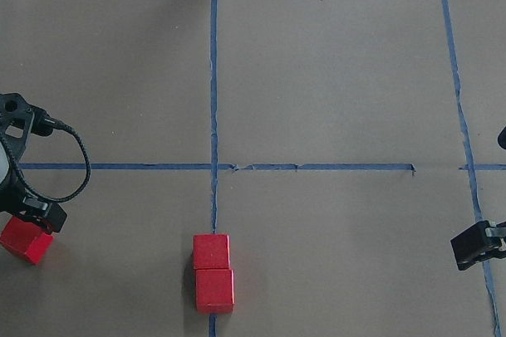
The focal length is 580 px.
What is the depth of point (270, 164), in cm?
90.2
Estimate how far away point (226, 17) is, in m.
1.00
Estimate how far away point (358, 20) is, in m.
1.00
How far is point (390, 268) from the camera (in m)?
0.84
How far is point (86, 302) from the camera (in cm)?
82.1
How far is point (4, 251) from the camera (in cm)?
84.7
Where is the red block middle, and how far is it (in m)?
(210, 250), 0.794 m
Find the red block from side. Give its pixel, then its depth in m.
(214, 287), 0.779 m
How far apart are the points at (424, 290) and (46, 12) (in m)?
0.77
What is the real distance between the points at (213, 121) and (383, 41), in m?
0.33
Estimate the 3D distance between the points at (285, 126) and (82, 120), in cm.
32.4
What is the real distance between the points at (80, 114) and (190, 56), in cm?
20.8
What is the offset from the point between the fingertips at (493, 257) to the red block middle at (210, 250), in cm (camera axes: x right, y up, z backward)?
-34.0, 0.6, -10.3
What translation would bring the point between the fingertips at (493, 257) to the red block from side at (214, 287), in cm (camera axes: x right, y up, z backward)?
-33.4, -4.3, -8.8
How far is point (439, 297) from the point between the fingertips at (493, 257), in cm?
14.8
